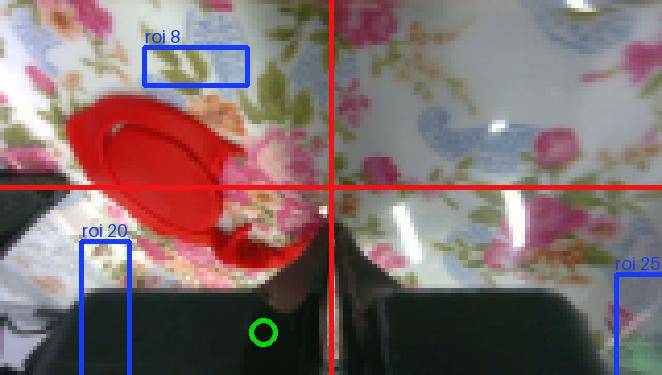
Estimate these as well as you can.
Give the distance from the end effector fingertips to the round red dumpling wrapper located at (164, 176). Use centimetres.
Distance from the fingertips to the round red dumpling wrapper located at (164, 176): 8.4 cm.
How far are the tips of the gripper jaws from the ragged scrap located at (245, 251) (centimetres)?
Distance from the fingertips to the ragged scrap located at (245, 251): 5.7 cm.
